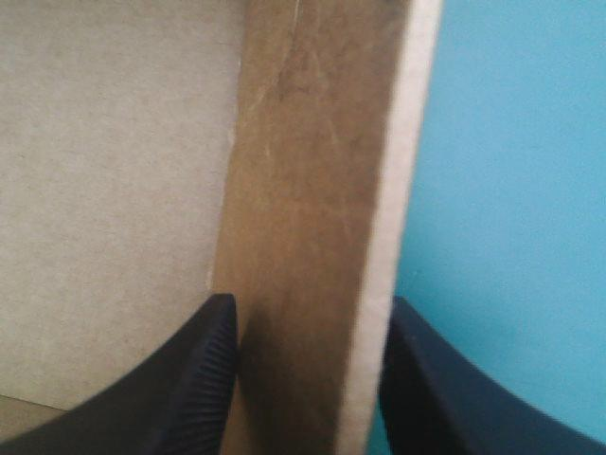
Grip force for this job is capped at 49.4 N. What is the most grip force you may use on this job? 49.4 N
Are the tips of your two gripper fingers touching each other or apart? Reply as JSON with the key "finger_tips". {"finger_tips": "apart"}
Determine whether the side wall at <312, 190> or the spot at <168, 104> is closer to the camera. the side wall at <312, 190>
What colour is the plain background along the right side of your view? Blue
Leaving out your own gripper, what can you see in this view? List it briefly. Brown cardboard, a plain blue area
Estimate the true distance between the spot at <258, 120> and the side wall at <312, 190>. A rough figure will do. 2 in
